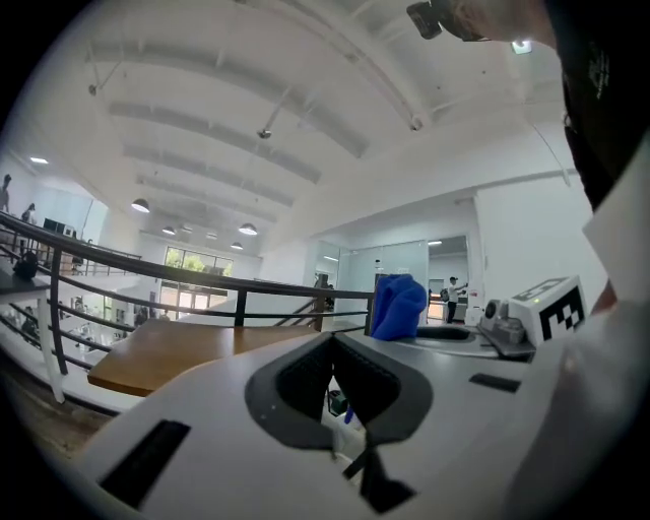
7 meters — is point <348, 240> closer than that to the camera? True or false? True.
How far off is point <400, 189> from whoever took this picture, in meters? 1.90 meters.
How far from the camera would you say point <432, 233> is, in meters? 3.22 meters.
